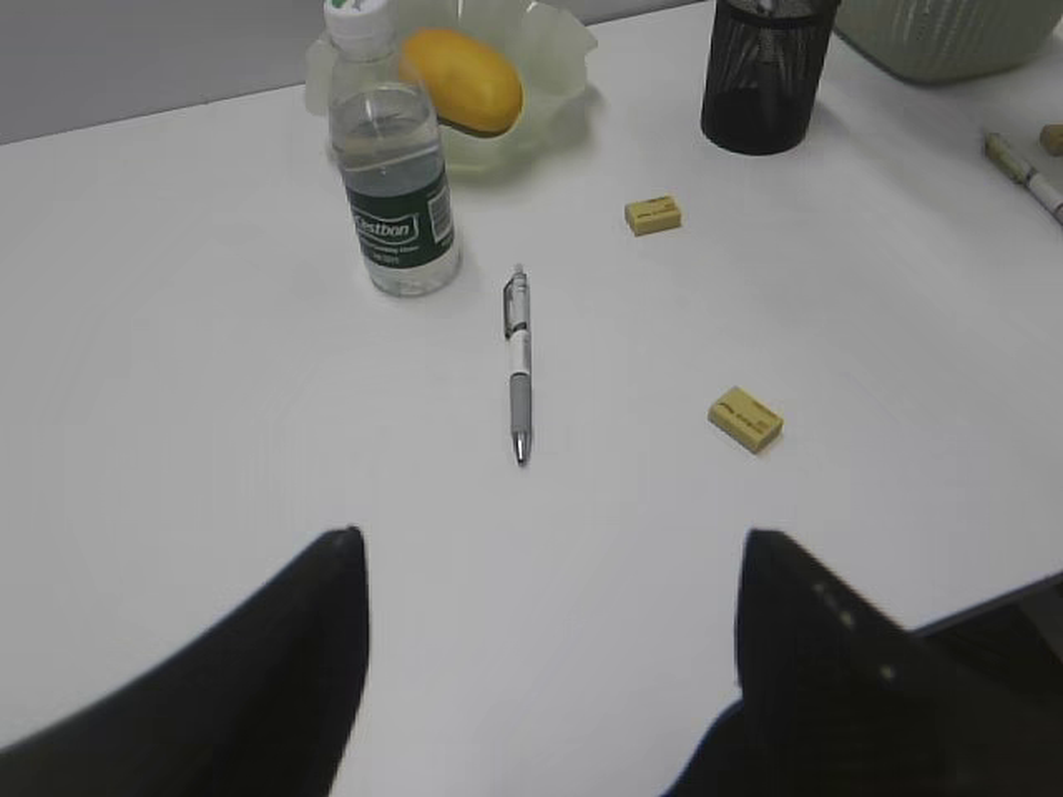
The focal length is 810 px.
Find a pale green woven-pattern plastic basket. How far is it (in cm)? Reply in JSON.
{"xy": [920, 40], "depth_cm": 61.8}
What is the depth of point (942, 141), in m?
0.59
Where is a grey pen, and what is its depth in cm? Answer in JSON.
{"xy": [515, 294], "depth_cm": 49.2}
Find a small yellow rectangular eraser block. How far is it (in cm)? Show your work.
Pixel: (736, 410)
Endpoints: (720, 400), (772, 439)
Apparent size = √((772 − 720)² + (439 − 400)²) = 65 px
Actual size ≈ 3.3 cm
Depth = focal length × actual size ÷ apparent size = 810 × 3.3 ÷ 65 = 41.1 cm
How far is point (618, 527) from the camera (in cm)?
39.7
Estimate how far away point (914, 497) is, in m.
0.40
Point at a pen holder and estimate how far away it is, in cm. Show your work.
Pixel: (769, 42)
Endpoints: (709, 66), (818, 80)
Apparent size = √((818 − 709)² + (80 − 66)²) = 110 px
Actual size ≈ 7.3 cm
Depth = focal length × actual size ÷ apparent size = 810 × 7.3 ÷ 110 = 53.8 cm
